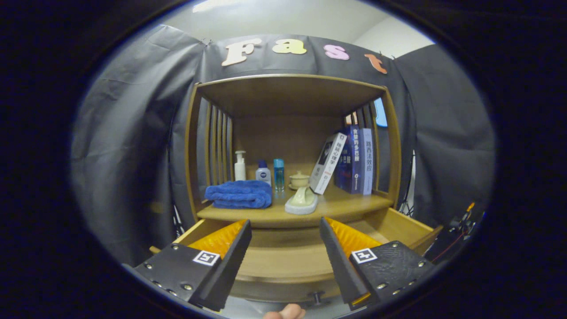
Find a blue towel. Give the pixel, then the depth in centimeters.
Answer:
(239, 195), 35.1 centimeters

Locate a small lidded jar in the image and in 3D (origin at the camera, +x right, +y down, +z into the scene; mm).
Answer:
[298,180], at (46, 65, 552)

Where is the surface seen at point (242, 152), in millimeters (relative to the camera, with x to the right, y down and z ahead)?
(-176, -58, 556)

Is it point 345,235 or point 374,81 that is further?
point 374,81

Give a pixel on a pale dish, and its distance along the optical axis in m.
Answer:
[302, 201], 0.330 m

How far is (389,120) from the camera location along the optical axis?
328 mm

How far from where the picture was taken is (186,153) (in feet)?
0.924

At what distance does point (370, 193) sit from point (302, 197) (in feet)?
0.878

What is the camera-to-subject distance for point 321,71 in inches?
27.39

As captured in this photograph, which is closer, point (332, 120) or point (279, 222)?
point (279, 222)

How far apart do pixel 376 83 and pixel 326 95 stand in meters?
0.734

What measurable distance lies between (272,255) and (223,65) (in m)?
1.130

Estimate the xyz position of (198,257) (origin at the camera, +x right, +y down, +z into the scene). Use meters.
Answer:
(-0.054, 0.064, 0.058)

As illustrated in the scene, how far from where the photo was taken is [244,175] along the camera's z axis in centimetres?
57.1

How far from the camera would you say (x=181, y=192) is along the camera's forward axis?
2.009 ft

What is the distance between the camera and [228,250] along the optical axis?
3.12 inches

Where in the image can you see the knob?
[316, 298]

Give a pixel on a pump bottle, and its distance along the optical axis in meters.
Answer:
(239, 165), 0.558 meters

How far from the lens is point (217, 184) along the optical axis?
438mm

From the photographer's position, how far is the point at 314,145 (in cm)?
66.1

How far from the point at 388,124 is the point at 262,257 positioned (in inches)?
20.92

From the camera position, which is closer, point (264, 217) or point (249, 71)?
point (264, 217)

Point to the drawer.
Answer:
(288, 261)
